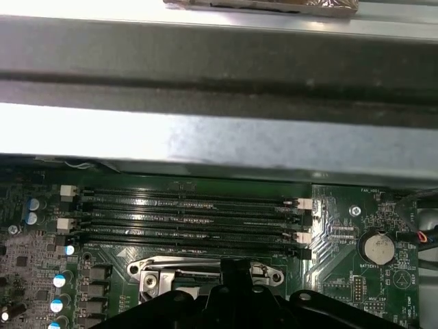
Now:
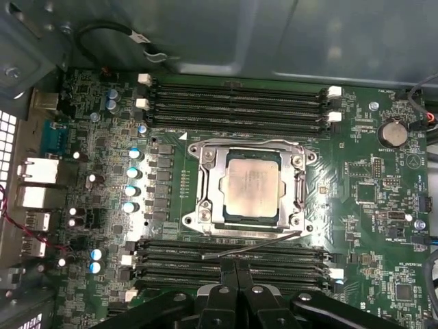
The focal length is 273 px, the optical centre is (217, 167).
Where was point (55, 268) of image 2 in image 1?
out of view
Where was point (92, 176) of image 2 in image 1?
[5, 313]
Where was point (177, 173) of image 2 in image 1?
[114, 300]
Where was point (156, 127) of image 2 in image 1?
[88, 242]
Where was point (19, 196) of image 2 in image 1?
out of view
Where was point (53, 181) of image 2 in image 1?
out of view
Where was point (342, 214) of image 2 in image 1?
out of view
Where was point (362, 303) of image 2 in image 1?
out of view
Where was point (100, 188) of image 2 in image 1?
[21, 319]
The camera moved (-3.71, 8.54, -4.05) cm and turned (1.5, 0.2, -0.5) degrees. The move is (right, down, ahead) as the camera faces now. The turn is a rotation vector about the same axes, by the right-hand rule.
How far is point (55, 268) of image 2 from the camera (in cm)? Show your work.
Match in image 1: out of view, so can't triangulate
Depth ≈ 20.2 cm
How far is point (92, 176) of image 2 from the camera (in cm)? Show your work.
Match in image 1: (5, 313)
Lens distortion: small
Without the rotation = (5, 313) rotated by (-1.5, -0.2, 0.5) degrees = (-1, 321)
Shift in y = 321 - 176 = 145 px
Pixels from centre = 321 - 167 = 154 px
Depth = (focal length × move down - pixels from centre × move ahead) / shift = (273 × 8.54 - 154 × (-4.05)) / 145 = (2331.42 - (-623.7)) / 145 = 2955.12 / 145 = 20.4 cm
